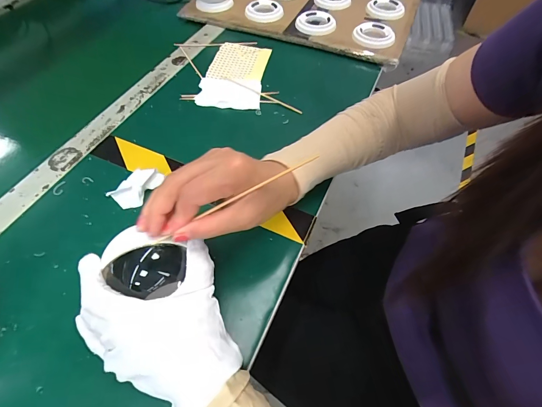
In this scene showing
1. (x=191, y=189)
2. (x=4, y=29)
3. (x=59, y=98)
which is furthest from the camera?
(x=59, y=98)

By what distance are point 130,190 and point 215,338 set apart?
211 mm

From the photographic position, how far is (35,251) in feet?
1.05

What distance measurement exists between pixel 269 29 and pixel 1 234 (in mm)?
520

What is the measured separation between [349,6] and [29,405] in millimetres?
757

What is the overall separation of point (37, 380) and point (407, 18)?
29.87 inches

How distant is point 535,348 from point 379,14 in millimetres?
608

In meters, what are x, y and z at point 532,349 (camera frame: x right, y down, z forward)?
(0.173, 0.096, 0.209)

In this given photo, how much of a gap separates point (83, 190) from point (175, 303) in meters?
0.22

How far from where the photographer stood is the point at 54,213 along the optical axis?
346 millimetres

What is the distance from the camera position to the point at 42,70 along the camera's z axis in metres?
0.97

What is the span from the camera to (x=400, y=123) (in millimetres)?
346

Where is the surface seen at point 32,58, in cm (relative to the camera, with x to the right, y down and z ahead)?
(-71.5, -43.5, 90.9)

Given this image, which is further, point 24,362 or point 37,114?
point 37,114

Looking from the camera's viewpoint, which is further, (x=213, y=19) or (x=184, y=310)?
(x=213, y=19)

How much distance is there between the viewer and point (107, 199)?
1.167 ft

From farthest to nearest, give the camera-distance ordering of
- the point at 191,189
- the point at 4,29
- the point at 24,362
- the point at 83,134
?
1. the point at 4,29
2. the point at 83,134
3. the point at 24,362
4. the point at 191,189

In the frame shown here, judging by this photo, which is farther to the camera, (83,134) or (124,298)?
(83,134)

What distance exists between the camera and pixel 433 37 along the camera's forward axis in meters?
2.31

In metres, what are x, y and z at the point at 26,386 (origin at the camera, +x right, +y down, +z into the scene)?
(-0.200, 0.150, 0.255)

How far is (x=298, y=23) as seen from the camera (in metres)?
0.56

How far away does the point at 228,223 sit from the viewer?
23.9 cm

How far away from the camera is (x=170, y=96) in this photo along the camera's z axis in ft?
1.50
